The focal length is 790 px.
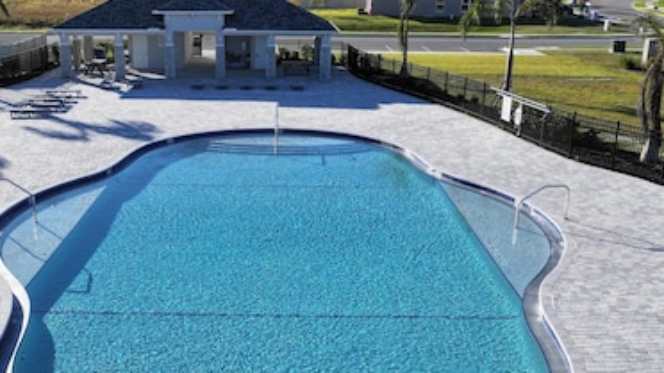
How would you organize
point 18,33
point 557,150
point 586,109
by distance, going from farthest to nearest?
point 18,33
point 586,109
point 557,150

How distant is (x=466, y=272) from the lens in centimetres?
1725

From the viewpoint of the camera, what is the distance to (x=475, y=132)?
27871 millimetres

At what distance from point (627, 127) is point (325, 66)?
48.5 ft

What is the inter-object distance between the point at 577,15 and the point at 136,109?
2208 inches

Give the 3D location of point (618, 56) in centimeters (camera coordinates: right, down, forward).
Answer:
(1747, -795, 5016)

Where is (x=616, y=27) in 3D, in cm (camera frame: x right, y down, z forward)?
(2383, -1332, 6893)

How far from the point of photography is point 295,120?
2940 centimetres

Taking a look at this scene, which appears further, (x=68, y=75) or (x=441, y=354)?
(x=68, y=75)

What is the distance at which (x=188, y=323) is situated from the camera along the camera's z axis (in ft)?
46.5

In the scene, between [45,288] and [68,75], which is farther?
[68,75]

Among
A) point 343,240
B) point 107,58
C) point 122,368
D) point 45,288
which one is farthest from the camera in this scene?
point 107,58

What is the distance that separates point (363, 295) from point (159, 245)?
16.8 ft

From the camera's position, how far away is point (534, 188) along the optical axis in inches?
853

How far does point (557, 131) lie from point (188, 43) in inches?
943

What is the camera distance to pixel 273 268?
55.3 feet

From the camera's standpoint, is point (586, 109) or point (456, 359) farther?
point (586, 109)

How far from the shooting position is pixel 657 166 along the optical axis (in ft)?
77.0

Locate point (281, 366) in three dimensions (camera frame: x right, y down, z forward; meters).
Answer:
(-0.85, 3.00, 12.96)

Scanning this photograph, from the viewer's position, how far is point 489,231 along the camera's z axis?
63.7 ft

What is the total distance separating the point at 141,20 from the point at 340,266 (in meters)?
24.0

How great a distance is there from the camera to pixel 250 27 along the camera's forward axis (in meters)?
37.1

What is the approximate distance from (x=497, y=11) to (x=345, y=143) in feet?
43.1
